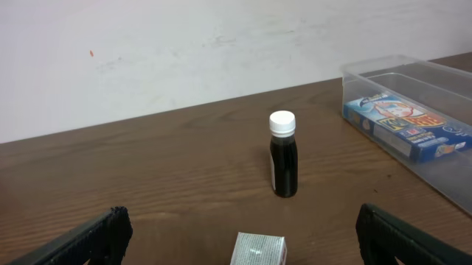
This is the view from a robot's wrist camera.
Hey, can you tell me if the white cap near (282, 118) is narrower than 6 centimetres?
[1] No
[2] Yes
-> 2
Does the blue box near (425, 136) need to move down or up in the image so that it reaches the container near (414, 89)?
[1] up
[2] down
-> 1
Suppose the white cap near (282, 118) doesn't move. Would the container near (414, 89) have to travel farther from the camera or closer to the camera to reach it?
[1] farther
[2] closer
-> 2
